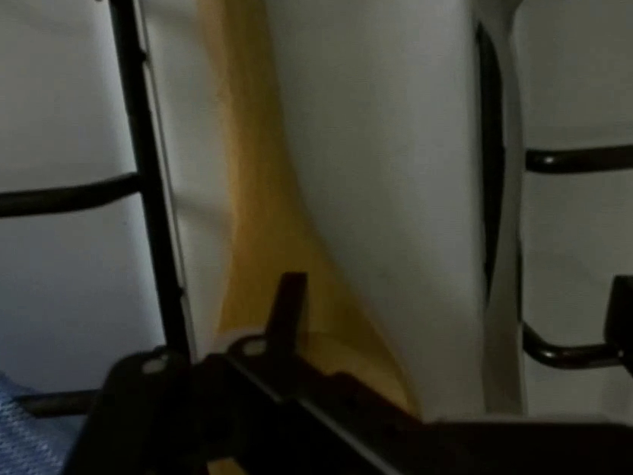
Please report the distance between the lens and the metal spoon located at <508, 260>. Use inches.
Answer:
approx. 7.5 inches
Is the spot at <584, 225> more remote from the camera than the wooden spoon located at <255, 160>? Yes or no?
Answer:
yes
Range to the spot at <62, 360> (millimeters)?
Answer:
approx. 216 millimeters
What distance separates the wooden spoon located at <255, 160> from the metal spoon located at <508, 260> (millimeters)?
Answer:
approx. 93 millimeters
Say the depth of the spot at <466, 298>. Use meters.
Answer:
approx. 0.188 meters
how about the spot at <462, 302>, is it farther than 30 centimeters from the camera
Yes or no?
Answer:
no
